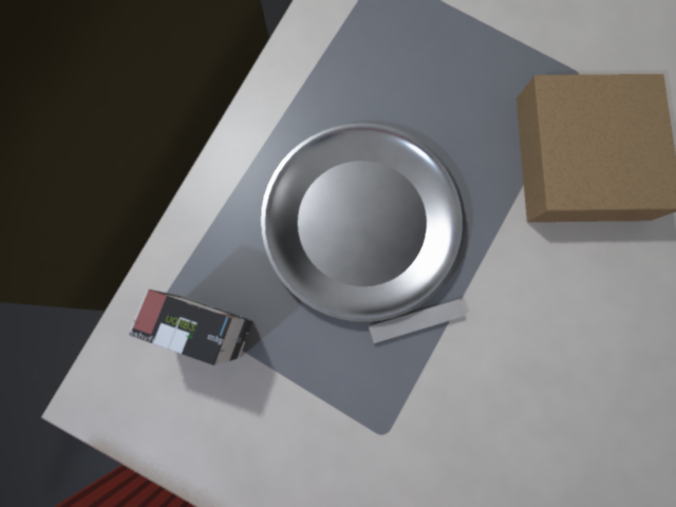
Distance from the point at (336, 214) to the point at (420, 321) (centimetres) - 14.4cm
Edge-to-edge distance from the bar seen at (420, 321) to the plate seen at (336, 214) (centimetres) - 0.7cm
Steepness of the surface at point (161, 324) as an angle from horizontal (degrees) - 0°
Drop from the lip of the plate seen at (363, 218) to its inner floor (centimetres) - 1.6cm
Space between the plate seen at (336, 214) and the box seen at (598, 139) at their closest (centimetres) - 7.2cm
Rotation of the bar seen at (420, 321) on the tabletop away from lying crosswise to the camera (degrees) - 16°
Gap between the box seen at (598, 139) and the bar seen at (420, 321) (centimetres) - 11.5cm
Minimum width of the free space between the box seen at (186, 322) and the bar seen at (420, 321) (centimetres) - 12.1cm
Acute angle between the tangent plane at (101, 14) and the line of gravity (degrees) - 0°
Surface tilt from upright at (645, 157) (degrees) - 90°
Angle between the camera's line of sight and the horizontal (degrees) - 80°
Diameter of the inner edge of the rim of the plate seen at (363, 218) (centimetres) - 20.7cm
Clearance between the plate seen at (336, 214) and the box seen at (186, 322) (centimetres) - 5.0cm
